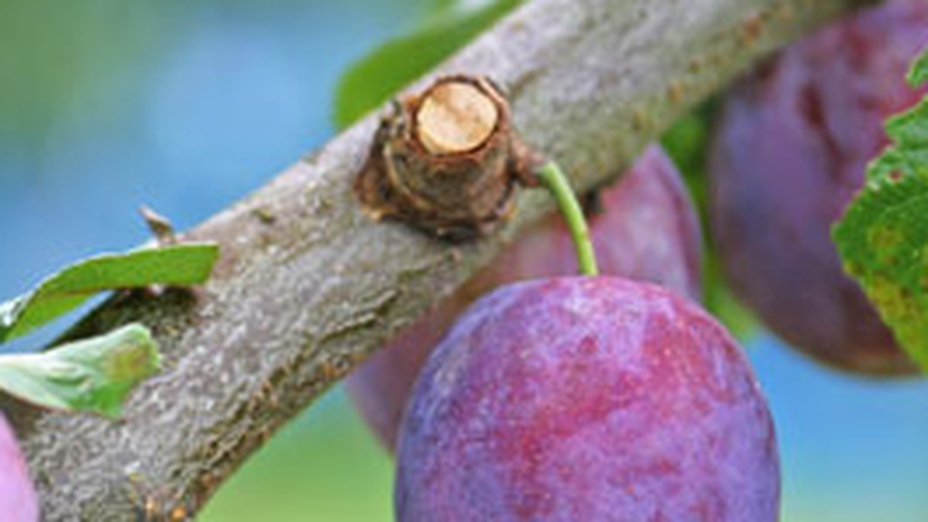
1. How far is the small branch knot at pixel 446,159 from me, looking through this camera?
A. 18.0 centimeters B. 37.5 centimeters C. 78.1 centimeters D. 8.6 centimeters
B. 37.5 centimeters
